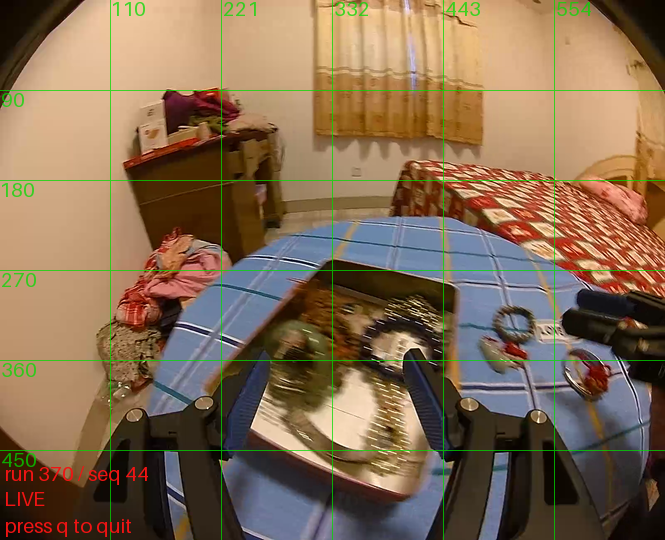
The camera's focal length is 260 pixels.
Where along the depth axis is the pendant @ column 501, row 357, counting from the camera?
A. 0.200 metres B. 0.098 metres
A

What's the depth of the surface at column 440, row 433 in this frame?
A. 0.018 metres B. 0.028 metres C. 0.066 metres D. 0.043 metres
C

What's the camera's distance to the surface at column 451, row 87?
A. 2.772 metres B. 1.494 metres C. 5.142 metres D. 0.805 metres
B

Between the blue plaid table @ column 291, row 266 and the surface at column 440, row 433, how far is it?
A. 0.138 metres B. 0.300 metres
B

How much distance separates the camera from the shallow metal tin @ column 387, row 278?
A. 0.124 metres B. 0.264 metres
B

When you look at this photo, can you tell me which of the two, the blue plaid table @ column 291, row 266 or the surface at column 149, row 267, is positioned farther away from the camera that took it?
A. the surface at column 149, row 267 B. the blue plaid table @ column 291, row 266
A

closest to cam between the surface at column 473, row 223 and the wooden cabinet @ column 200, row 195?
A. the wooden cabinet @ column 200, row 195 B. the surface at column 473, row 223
B

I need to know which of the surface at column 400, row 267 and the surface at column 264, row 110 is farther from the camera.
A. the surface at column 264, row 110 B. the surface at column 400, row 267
A

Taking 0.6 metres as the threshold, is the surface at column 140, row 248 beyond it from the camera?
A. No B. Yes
B

